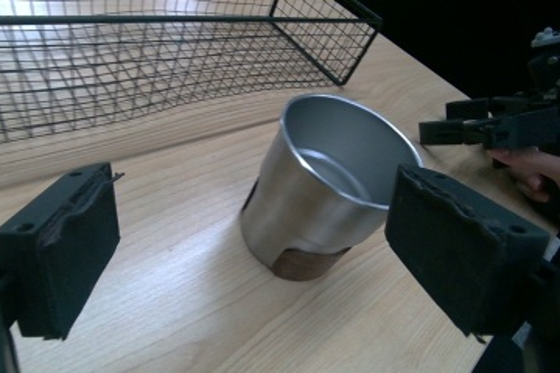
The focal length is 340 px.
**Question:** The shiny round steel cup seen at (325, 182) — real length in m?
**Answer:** 0.107 m

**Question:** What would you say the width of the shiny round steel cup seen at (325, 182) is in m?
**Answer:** 0.061 m

